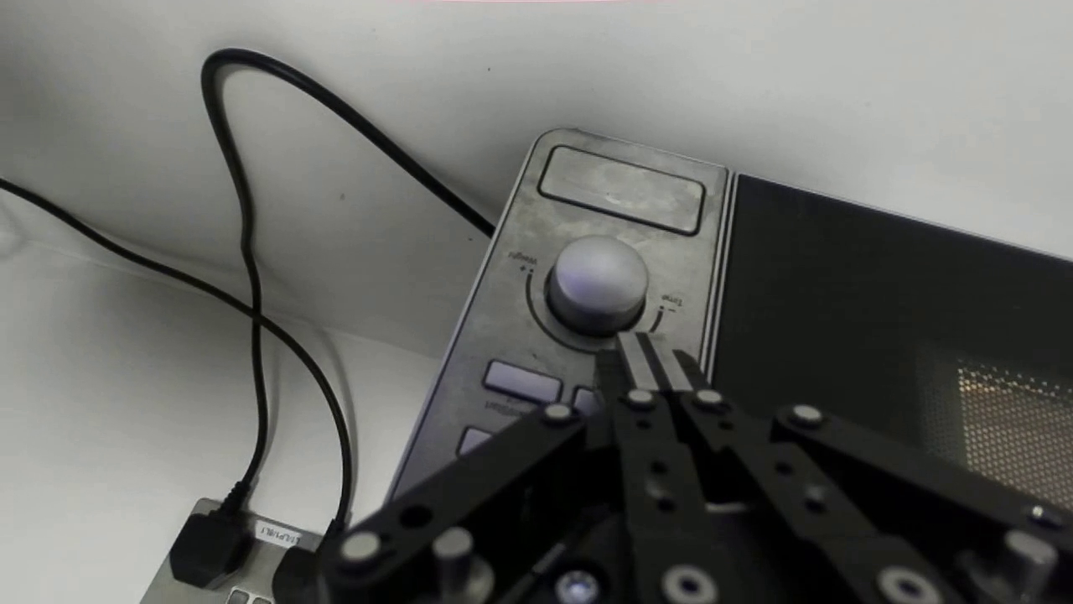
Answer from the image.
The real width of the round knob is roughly 3.0 cm.
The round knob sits 17.9 cm from the camera.
